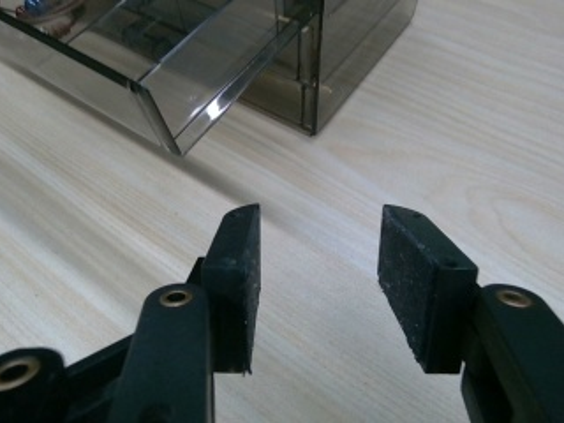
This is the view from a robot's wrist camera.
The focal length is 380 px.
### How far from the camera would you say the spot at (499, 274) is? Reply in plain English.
From the look of it, the spot at (499, 274) is 0.171 m from the camera.

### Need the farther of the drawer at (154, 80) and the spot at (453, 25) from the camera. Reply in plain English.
Measured from the camera, the farther of the drawer at (154, 80) and the spot at (453, 25) is the spot at (453, 25).

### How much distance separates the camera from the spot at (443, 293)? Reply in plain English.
Along the camera's viewing axis, the spot at (443, 293) is 0.072 m out.

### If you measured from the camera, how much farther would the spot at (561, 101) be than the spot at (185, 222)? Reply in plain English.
The distance from the camera to the spot at (561, 101) exceeds that to the spot at (185, 222) by 0.034 m.

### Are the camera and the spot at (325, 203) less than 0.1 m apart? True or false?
false

